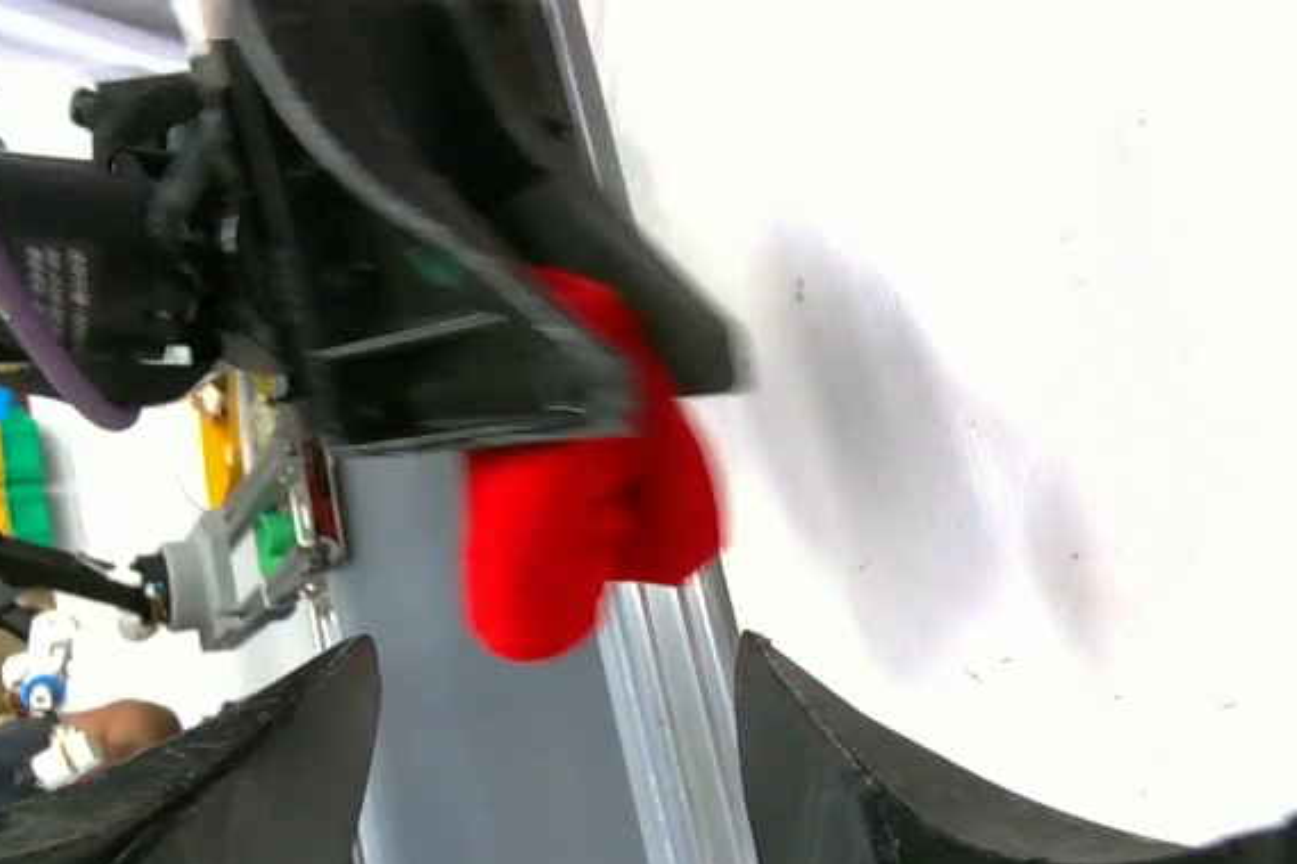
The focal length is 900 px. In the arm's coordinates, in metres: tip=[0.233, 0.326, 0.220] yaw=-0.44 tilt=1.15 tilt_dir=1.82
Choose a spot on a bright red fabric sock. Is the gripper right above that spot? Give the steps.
Bright red fabric sock: pixel (570, 518)
Where the gripper would land: (1143, 567)
Offset right in the picture ≈ -0.034 m
Offset up in the picture ≈ 0.020 m
Picture right, in the arm's axes = (cos(yaw), sin(yaw)) = (cos(-0.44), sin(-0.44)) = (0.905, -0.426)
Picture up, in the arm's axes = (-sin(yaw), cos(yaw)) = (0.426, 0.905)
Move = offset right × picture right + offset up × picture up = -0.034 × (0.905, -0.426) + 0.020 × (0.426, 0.905) = (-0.022, 0.033) m
Goal = tip + move = (0.233, 0.326) + (-0.022, 0.033) = (0.211, 0.359) m
Distance to move = √((-0.022)² + 0.033²) = 0.040 m
Lined up (within 0.02 m)? 0.040 ≥ 0.02, so no
